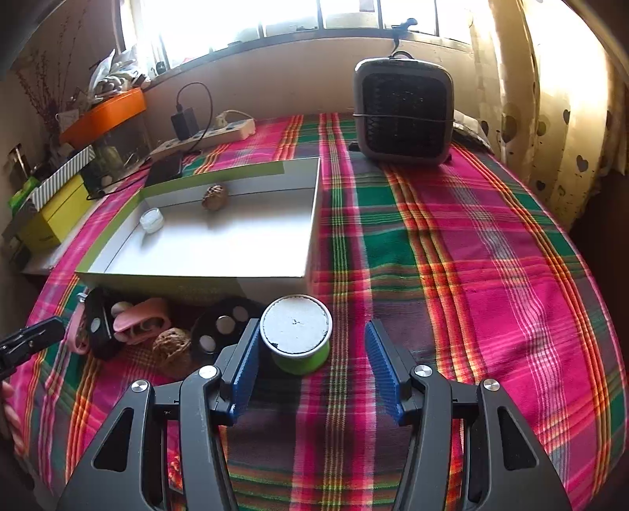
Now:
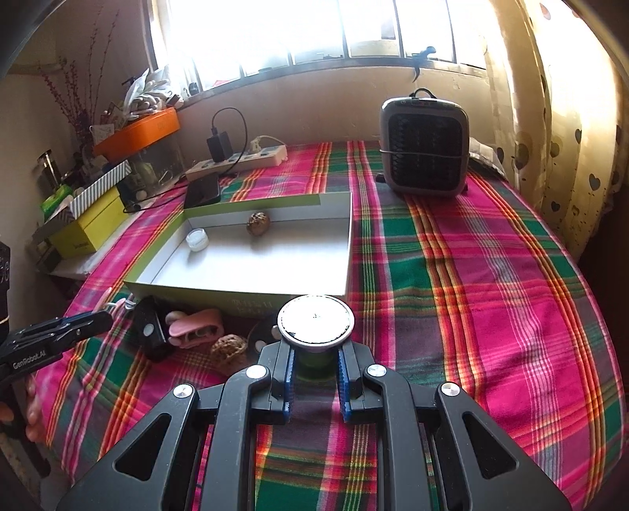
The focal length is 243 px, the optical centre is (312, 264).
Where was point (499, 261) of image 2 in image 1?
[492, 235]
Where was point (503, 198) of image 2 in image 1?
[490, 170]
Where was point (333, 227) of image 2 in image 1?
[297, 197]
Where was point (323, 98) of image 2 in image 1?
[295, 70]
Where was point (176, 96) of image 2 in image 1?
[142, 76]
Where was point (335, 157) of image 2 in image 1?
[306, 129]
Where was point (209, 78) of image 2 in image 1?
[176, 56]
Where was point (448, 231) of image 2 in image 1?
[433, 201]
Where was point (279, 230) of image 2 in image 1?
[237, 204]
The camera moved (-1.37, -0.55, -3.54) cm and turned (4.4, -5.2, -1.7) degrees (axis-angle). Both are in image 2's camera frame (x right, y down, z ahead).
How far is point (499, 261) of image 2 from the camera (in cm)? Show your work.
Same point in image 1: (492, 235)
Lens distortion: too large to triangulate
Estimated depth ≈ 19.5 cm
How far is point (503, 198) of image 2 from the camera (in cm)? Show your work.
Same point in image 1: (490, 170)
Lens distortion: too large to triangulate
Estimated depth ≈ 27.8 cm
